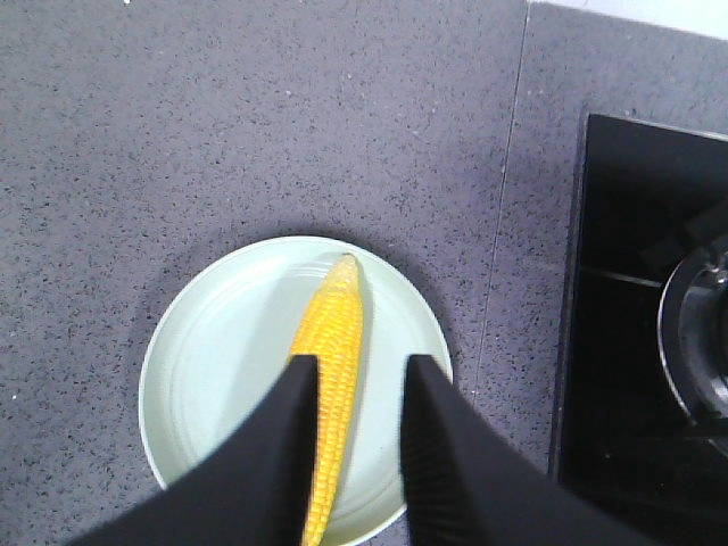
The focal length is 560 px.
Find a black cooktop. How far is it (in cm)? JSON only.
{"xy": [630, 452], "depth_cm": 37.2}
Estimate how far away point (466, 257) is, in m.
0.416
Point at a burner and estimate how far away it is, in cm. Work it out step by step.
Location: (694, 304)
Edge pixels: (692, 251), (692, 420)
Size in the image = 420 - 251 = 169 px
Physical size: about 11.8 cm
Distance = focal length * physical size / size in the image = 560 * 11.8 / 169 = 39.1 cm
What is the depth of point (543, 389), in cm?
38.7
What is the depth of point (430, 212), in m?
0.427
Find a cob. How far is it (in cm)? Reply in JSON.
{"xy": [330, 330], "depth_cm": 35.0}
